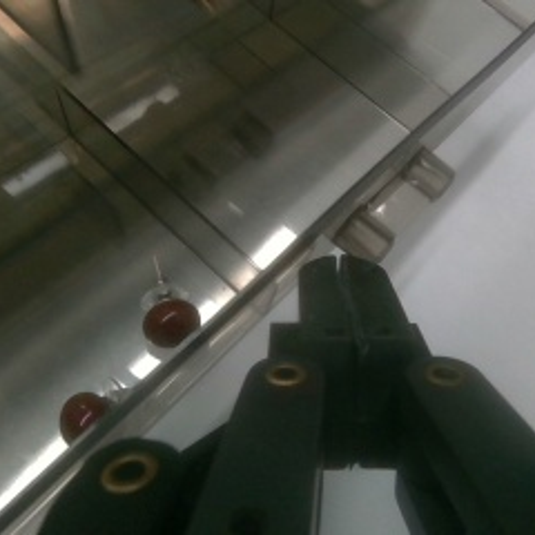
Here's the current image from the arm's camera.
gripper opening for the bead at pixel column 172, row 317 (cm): 1.4
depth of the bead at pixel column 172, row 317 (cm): 12.6
